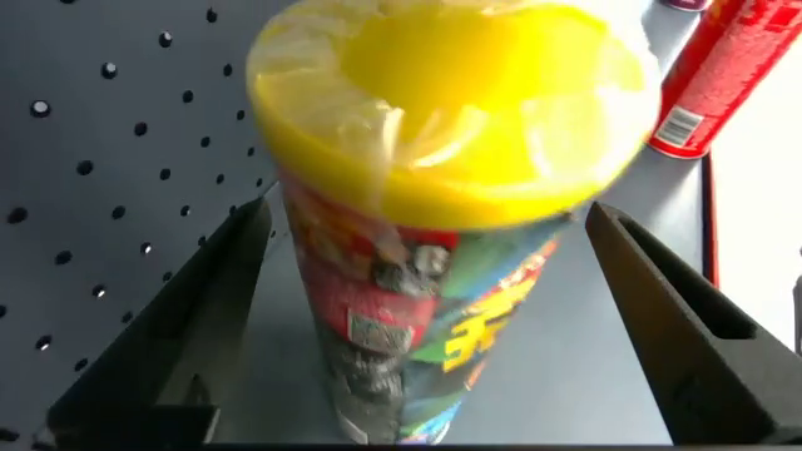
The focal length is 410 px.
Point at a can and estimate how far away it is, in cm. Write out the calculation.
Pixel: (747, 31)
Edge pixels: (687, 44), (750, 92)
Apparent span = √((750 - 687)² + (92 - 44)²) = 79 px
Physical span ≈ 6.3 cm
Depth = focal length × physical span / apparent span = 410 × 6.3 / 79 = 32.7 cm
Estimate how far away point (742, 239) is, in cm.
32.7
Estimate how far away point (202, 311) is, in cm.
8.2
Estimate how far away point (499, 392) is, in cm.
24.0
